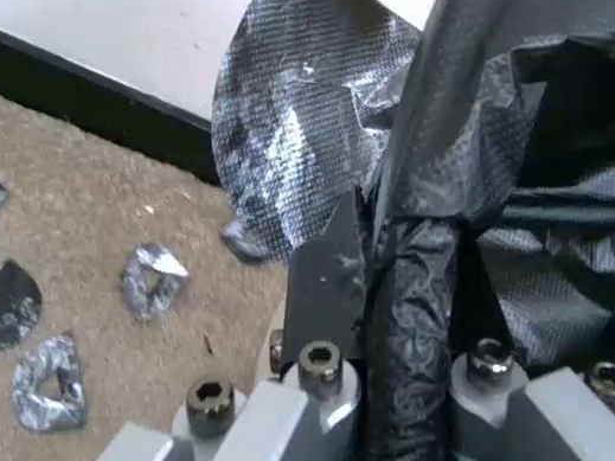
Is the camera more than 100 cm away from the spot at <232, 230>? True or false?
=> False.
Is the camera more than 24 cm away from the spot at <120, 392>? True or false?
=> True.
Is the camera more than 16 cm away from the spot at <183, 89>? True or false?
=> True.
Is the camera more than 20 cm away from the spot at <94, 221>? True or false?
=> True.
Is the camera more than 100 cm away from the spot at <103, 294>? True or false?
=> False.
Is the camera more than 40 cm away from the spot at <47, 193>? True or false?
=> True.
